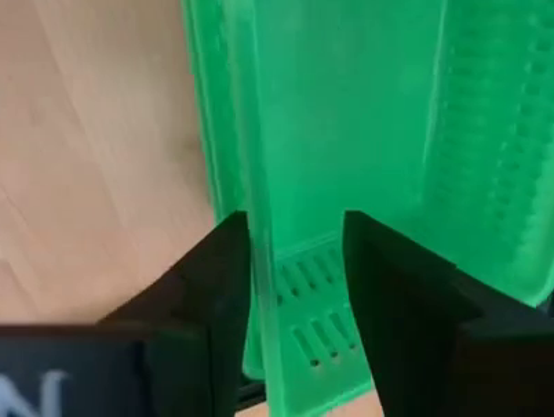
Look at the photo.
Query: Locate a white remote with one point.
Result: I don't see any white remote in this image.
